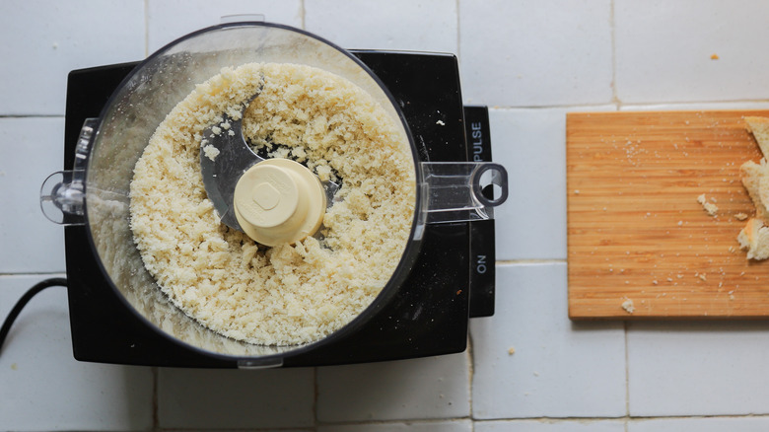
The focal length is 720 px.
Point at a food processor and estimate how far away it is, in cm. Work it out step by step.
Position in the image: (419, 273)
Edges: (40, 198), (502, 202)
Apparent span = √((502 - 40)² + (202 - 198)²) = 462 px
True span ≈ 27.2 cm
Depth = focal length × true span / apparent span = 720 × 27.2 / 462 = 42.4 cm
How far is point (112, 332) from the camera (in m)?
0.43
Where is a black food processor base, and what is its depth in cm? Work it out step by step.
Position in the image: (395, 323)
Edges: (70, 284), (493, 222)
Apparent span = √((493 - 70)² + (284 - 222)²) = 428 px
True span ≈ 25.4 cm
Depth = focal length × true span / apparent span = 720 × 25.4 / 428 = 42.7 cm
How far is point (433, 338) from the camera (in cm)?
42.9
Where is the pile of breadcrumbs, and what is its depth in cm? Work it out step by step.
Position in the image: (280, 270)
Edges: (172, 298), (384, 112)
Apparent span = √((384 - 172)² + (298 - 112)²) = 282 px
True span ≈ 16.4 cm
Depth = focal length × true span / apparent span = 720 × 16.4 / 282 = 41.9 cm
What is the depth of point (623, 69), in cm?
52.6
